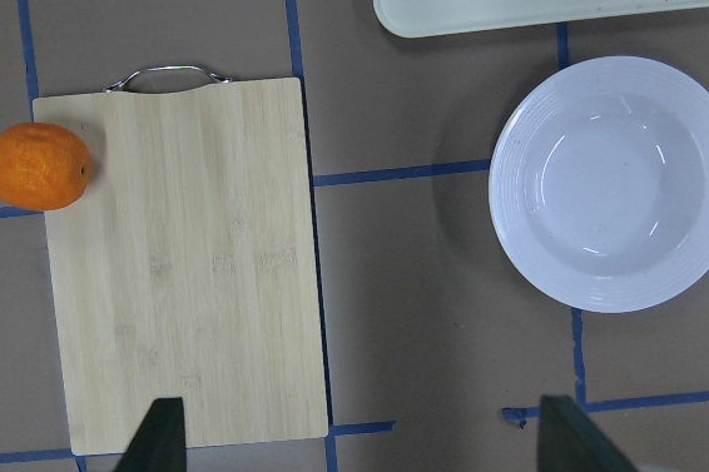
* **the orange located at (39, 163) sideways correction:** left by 8.9 in
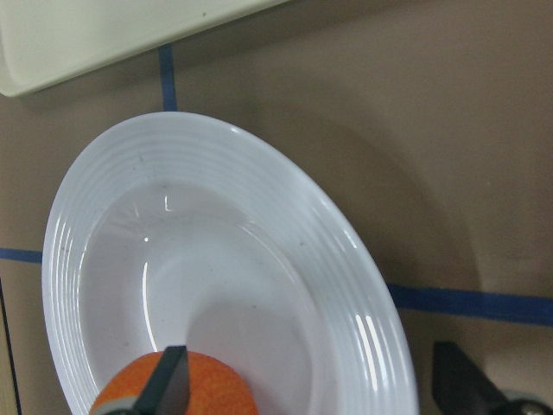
* **the white plate located at (191, 237) sideways correction:** left by 2.2 in
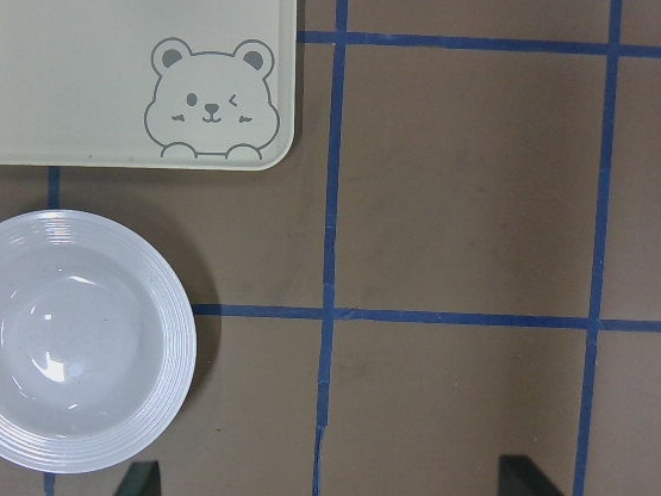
* **the white plate located at (63, 324) sideways correction:** left by 8.2 in
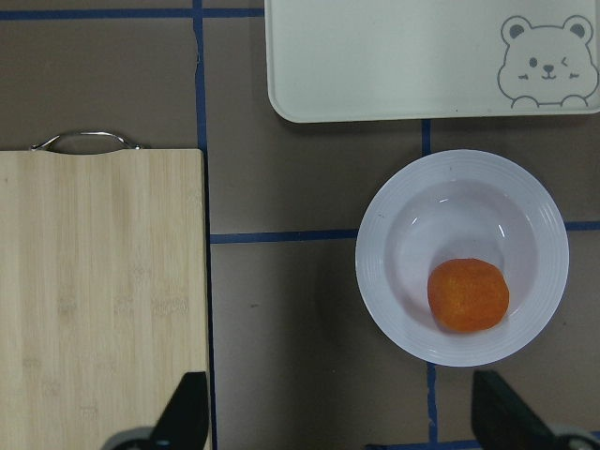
* **the white plate located at (457, 203) sideways correction:** right by 6.0 in
